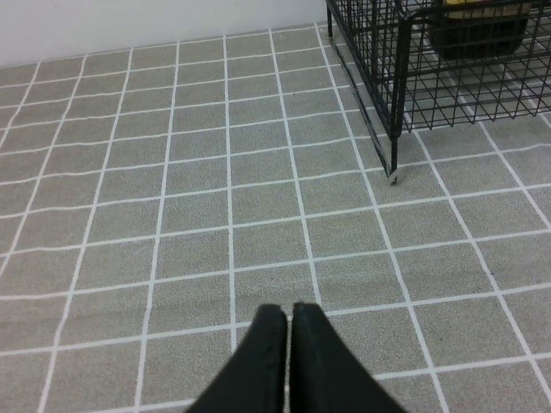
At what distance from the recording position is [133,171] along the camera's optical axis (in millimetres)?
403

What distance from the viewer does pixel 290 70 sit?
1.638 ft

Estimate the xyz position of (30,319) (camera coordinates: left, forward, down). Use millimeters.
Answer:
(143, 305, 66)

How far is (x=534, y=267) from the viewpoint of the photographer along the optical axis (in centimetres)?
29.8

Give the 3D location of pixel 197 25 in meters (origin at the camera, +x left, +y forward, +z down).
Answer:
(0.084, 0.559, -0.194)

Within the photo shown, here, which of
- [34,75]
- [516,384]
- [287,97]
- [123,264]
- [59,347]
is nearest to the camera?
[516,384]

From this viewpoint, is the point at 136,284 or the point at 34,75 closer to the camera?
the point at 136,284

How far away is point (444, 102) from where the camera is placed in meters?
0.429

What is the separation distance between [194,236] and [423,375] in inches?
6.55

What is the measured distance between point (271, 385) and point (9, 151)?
0.428 metres

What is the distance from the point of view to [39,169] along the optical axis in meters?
0.415

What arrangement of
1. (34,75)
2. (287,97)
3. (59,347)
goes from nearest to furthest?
(59,347) → (287,97) → (34,75)

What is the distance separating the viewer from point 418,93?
0.442 meters

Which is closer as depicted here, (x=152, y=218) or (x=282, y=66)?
(x=152, y=218)

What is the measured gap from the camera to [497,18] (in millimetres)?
369

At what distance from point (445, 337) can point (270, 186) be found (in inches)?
6.39

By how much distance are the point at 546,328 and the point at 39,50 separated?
0.544 m

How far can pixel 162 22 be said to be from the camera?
553 millimetres

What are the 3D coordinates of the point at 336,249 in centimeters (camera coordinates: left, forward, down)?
(-3.8, 32.3, 2.7)

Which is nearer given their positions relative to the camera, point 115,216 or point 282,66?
point 115,216

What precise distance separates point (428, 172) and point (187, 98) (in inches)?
9.12

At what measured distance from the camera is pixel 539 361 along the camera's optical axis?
25.5 cm

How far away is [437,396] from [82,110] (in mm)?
387
